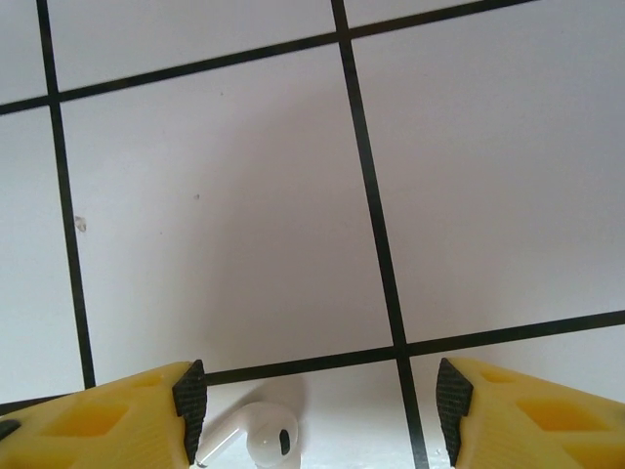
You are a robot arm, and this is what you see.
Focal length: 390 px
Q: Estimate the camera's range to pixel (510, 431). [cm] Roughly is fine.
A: Approx. 6 cm.
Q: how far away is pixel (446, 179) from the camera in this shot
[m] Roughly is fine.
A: Approx. 0.12 m.
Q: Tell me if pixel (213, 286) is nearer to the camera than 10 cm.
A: No.
